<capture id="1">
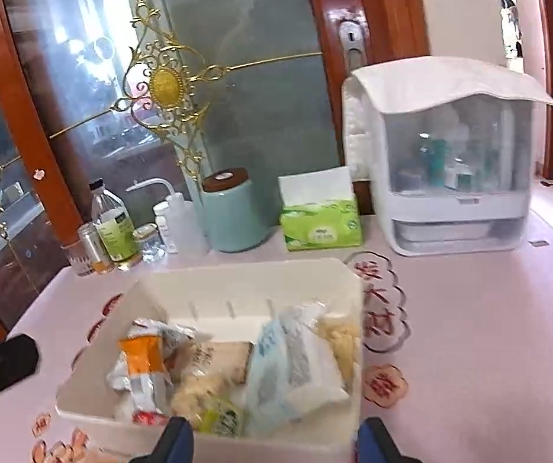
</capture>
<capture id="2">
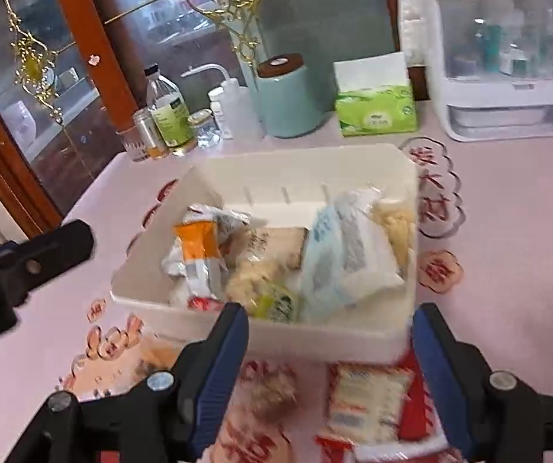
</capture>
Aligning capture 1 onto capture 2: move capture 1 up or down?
up
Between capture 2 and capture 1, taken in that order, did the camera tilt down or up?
up
